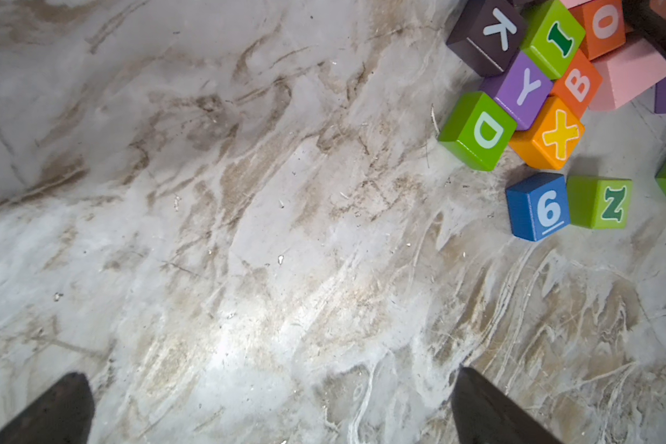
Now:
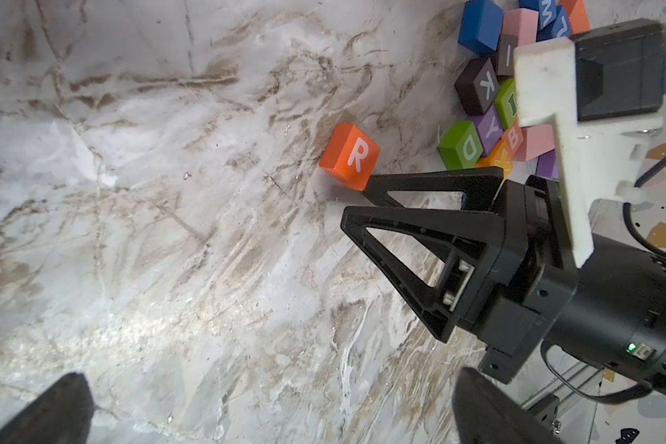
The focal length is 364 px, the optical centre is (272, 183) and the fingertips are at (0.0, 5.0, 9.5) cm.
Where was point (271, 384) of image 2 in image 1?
out of view
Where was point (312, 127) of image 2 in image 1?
[214, 186]
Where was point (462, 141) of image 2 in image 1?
[471, 126]
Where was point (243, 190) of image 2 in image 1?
[138, 290]
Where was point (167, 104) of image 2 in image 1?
[5, 230]
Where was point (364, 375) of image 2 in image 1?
out of view
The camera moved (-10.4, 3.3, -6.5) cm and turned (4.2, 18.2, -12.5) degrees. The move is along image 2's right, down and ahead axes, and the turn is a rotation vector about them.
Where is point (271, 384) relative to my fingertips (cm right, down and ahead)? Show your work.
In image 1: out of view, so can't triangulate
Estimated depth ≈ 23.1 cm
Right of the camera ≈ -0.1 cm
Down from the camera ≈ 11.9 cm
From the fingertips = (right, down, depth) - fingertips = (-0.1, 11.9, 23.1) - (0.0, 5.0, 9.5) = (-0.1, 6.9, 13.6) cm
Would closing now pinch that exact spot? no
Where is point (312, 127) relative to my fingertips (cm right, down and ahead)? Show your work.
In image 1: (214, 186)
Lens distortion: small
Corrected for the turn = (214, 186) rotated by (-4.2, -18.2, 12.5) degrees = (83, 187)
Disparity in x = 83 - 312 = -229 px
Pixels from centre = 83 - 272 = -189 px
Depth = (focal length · move right - pixels from centre · move ahead) / disparity = (364 · (-10.4) - (-189) · (-6.5)) / (-229) = (-3785.6 - 1228.5) / (-229) = -5014.1 / (-229) = 21.9 cm
Right of the camera ≈ 2.4 cm
Down from the camera ≈ -3.2 cm
From the fingertips = (right, down, depth) - fingertips = (2.4, -3.2, 21.9) - (0.0, 5.0, 9.5) = (2.4, -8.2, 12.4) cm
Would closing now pinch that exact spot? no
